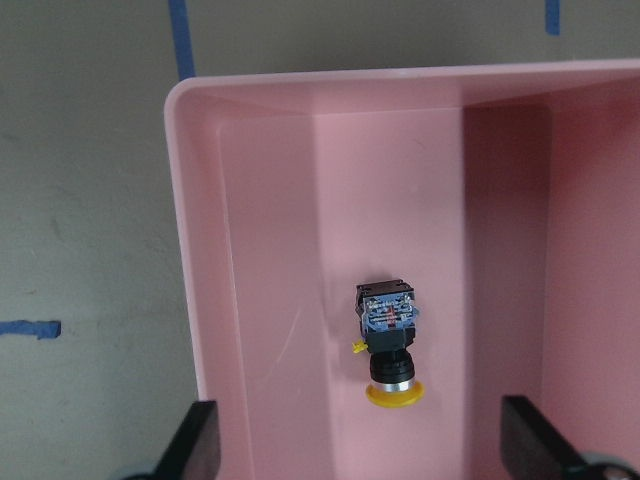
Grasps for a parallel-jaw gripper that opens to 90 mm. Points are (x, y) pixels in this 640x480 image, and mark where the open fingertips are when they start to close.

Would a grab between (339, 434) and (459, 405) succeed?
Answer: No

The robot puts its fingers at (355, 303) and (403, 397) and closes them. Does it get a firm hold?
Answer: No

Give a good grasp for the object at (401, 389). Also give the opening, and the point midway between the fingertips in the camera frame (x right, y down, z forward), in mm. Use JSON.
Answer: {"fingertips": [[334, 345], [425, 331]], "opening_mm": 62, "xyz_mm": [40, 65, 312]}

